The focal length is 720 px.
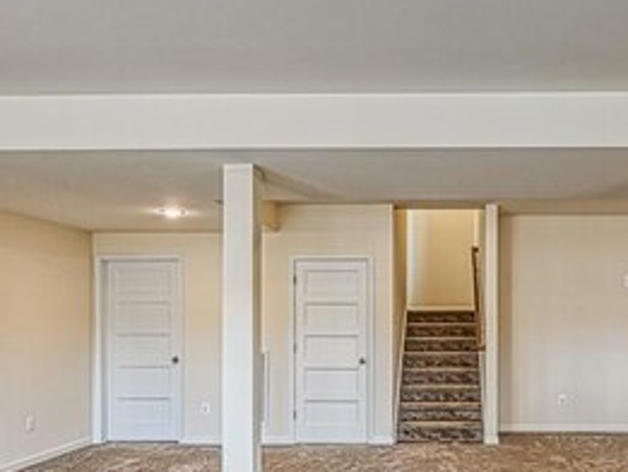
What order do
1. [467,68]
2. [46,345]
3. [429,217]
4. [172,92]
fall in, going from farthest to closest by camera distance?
[429,217] → [46,345] → [172,92] → [467,68]

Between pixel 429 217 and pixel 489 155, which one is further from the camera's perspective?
pixel 429 217

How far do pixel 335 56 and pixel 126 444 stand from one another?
5.64 metres

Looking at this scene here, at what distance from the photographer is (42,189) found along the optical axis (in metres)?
5.36

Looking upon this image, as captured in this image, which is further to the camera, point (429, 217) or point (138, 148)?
point (429, 217)

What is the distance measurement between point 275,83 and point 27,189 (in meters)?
2.44

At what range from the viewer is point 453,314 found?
361 inches

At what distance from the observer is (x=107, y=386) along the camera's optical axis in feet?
25.9

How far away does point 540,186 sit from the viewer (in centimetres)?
467

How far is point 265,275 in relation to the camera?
24.9 ft

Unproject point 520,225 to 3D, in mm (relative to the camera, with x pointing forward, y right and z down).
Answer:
(7866, 2339, -124)

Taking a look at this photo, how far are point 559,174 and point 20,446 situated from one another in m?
5.13

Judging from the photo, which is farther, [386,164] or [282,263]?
[282,263]

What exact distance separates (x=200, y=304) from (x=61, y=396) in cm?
159

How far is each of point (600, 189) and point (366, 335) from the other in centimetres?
329

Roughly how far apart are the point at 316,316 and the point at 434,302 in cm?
367

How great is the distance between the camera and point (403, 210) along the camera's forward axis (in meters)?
8.54

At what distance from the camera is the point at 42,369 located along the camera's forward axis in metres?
6.97

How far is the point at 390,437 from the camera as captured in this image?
7.05m

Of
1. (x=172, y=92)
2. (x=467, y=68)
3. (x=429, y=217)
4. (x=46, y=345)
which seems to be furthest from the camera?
(x=429, y=217)

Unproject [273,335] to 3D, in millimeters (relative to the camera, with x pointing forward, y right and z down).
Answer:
(7497, -389, 1048)

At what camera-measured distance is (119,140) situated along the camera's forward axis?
407cm

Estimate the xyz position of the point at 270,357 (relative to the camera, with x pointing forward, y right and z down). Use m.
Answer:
(7.41, -0.41, 1.26)
